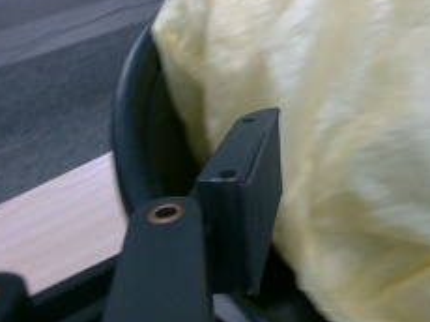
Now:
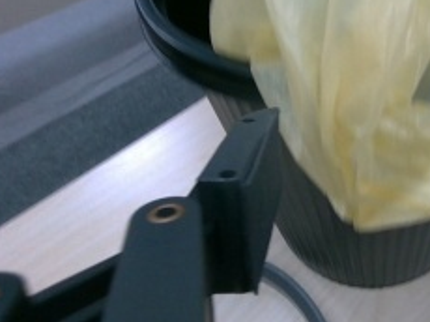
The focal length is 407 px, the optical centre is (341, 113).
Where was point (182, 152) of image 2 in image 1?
hidden
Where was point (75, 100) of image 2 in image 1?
[34, 47]
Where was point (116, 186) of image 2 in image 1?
[62, 214]
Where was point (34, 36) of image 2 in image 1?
out of view
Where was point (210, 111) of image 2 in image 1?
hidden
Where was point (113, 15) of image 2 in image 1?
out of view
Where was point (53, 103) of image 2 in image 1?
[7, 46]
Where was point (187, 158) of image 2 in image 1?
hidden
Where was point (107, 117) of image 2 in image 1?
[67, 73]
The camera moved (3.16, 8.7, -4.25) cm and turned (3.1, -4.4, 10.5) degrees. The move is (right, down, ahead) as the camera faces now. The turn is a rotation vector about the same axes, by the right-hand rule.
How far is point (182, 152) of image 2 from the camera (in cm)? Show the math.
Same point in image 1: hidden, so can't triangulate
Depth ≈ 48.2 cm
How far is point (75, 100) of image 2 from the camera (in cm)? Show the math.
Same point in image 1: (34, 47)
Lens distortion: small
Corrected for the turn = (34, 47) rotated by (-3.1, 4.4, -10.5) degrees = (77, 123)
Shift in y = 123 − 100 = 23 px
Pixels from centre = 123 − 113 = 10 px
Depth = (focal length × move down − pixels from centre × move ahead) ÷ shift = (407 × 8.7 − 10 × (-4.25)) ÷ 23 = (3540.9 − (-42.5)) ÷ 23 = 3583.4 ÷ 23 = 155.8 cm
